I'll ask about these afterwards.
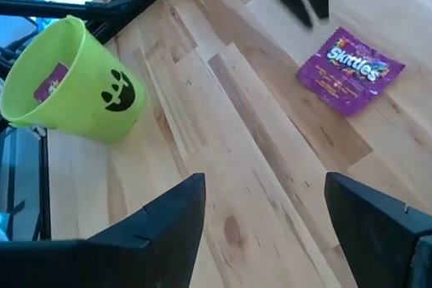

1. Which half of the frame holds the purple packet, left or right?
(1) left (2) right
(2) right
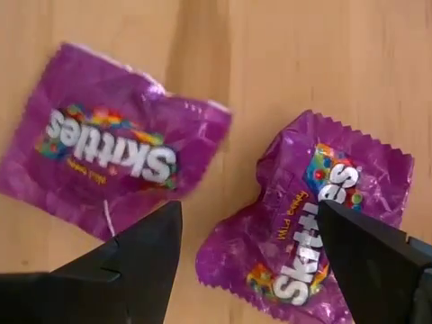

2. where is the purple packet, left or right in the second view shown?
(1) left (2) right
(1) left
